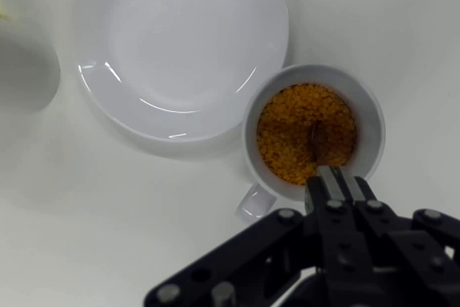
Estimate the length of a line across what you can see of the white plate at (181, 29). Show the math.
Real span ≈ 18.5 cm
Edge pixels: (75, 55), (285, 55)
Apparent span = 285 - 75 = 210 px
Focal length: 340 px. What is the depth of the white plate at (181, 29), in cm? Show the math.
Distance from the camera = focal length × real span / apparent span = 340 × 18.5 / 210 = 30.0 cm
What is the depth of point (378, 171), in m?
0.304
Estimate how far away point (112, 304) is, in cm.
31.7
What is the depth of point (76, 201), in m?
0.315
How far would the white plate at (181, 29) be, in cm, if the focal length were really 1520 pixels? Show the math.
Distance from the camera = focal length × real span / apparent span = 1520 × 18.5 / 210 = 133.9 cm
